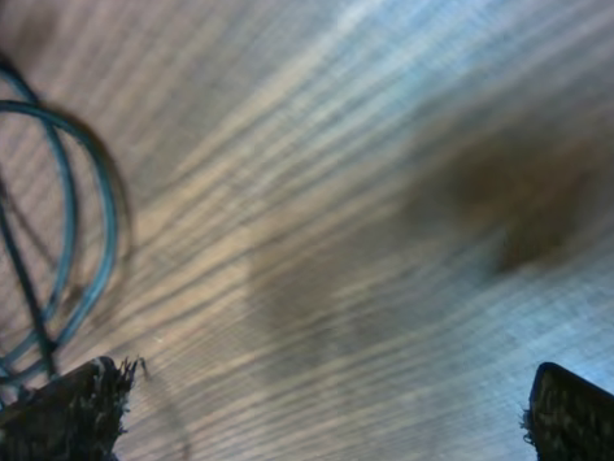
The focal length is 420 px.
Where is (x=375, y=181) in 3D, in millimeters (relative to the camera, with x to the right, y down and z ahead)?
(21, -15, 129)

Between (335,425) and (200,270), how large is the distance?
78 mm

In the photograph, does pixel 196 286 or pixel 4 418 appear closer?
pixel 4 418

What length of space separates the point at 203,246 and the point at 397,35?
0.098m

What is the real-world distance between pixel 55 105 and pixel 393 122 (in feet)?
0.430

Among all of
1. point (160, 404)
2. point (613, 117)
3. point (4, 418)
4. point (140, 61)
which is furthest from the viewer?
point (160, 404)

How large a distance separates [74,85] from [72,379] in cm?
12.2

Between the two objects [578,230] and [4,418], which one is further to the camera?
[578,230]

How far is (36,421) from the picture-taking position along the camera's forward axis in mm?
70

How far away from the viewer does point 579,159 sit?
0.107 meters

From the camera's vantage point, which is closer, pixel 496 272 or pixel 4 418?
pixel 4 418

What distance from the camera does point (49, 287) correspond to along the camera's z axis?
19.6 cm

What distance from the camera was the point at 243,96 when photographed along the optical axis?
137mm

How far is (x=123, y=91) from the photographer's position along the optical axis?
15.4 centimetres

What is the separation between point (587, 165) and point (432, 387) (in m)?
0.084

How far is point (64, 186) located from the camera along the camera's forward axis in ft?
0.579

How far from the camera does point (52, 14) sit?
6.15 inches

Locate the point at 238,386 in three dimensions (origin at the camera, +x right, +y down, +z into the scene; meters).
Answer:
(-0.027, 0.063, 0.172)

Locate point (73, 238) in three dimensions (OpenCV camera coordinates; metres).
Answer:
(-0.098, 0.003, 0.183)

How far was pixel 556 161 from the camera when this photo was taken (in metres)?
0.109

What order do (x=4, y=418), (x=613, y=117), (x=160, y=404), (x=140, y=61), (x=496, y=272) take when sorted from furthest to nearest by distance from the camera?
(x=160, y=404), (x=140, y=61), (x=496, y=272), (x=613, y=117), (x=4, y=418)

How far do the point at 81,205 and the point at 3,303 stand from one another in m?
0.079

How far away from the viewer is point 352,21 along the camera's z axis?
119mm
